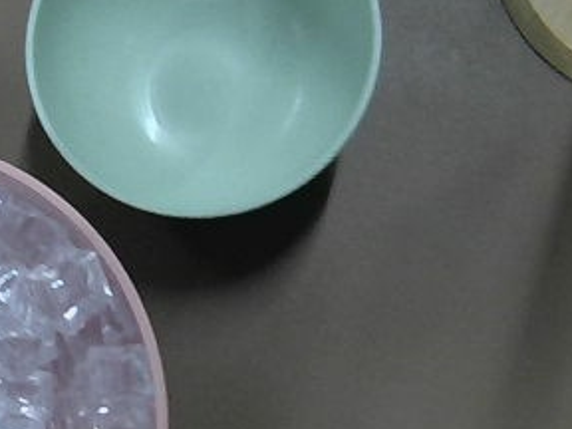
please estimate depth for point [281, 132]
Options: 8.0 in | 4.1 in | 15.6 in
15.6 in

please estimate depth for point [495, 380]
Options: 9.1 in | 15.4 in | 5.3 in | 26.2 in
15.4 in

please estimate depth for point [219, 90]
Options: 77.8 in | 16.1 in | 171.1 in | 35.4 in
16.1 in

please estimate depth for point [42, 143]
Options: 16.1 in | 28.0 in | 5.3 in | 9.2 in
16.1 in

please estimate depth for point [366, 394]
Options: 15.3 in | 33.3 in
15.3 in

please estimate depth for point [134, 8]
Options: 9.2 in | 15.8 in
15.8 in

